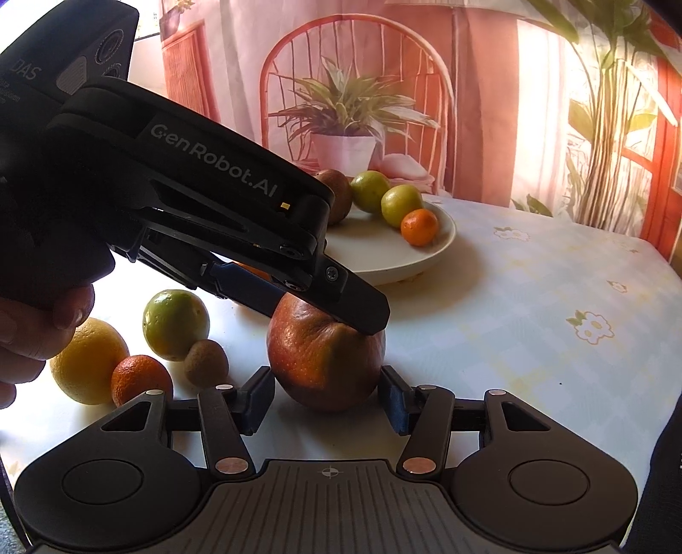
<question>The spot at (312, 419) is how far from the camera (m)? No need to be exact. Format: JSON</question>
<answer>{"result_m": 0.15}</answer>
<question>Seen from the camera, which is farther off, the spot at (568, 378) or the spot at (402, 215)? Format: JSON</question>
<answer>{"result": "spot at (402, 215)"}</answer>
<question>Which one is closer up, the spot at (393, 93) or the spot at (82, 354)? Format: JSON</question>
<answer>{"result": "spot at (82, 354)"}</answer>
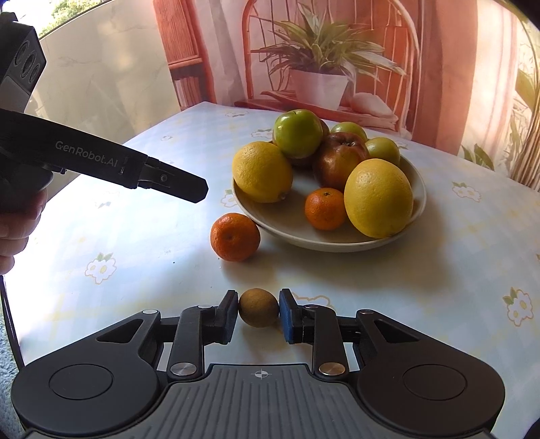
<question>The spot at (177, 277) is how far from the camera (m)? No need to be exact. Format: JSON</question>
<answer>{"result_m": 0.20}</answer>
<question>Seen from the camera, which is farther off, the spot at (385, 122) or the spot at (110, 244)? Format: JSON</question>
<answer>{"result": "spot at (385, 122)"}</answer>
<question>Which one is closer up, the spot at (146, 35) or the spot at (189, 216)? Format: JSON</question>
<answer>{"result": "spot at (189, 216)"}</answer>
